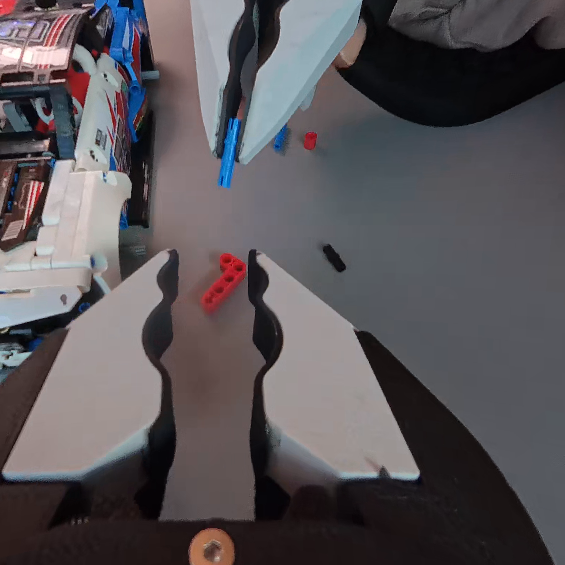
Operator: How far is point (243, 306) from me, looking through this camera?
Robot: About 19.2 cm from the camera.
Operator: Estimate how far point (459, 308) lies from point (290, 244) in the physical scene.
Robot: Around 8.8 cm, point to point.
Operator: What is the depth value of point (293, 450)?
Robot: Close to 6.9 cm.
Operator: Point (459, 308) — depth?
Robot: Approximately 20.5 cm.
Operator: Camera distance of point (104, 16)?
Robot: It's 21.9 cm away.
Operator: Report the depth value at point (290, 244).
Robot: I'd say 21.6 cm.
